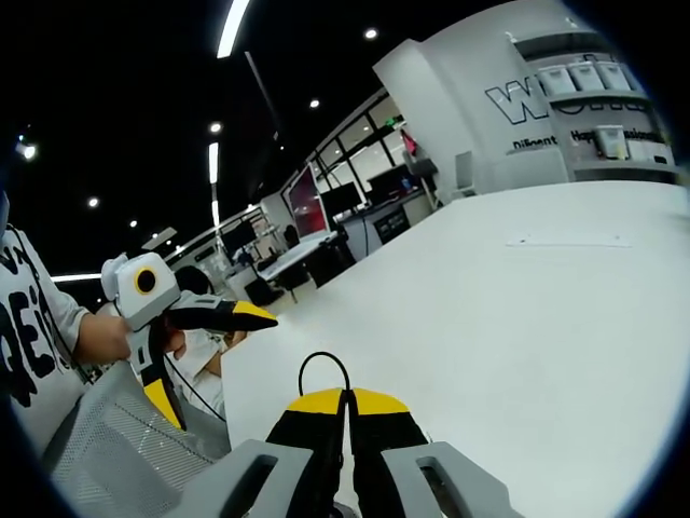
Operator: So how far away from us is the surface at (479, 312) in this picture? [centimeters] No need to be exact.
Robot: 26 cm
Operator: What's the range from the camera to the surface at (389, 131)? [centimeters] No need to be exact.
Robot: 324 cm
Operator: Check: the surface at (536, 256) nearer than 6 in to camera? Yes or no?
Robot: No
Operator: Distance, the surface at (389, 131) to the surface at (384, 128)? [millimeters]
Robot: 119 mm
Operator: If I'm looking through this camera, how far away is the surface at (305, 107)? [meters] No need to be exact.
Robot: 2.72 m
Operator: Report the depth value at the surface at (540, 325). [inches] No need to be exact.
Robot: 7 in
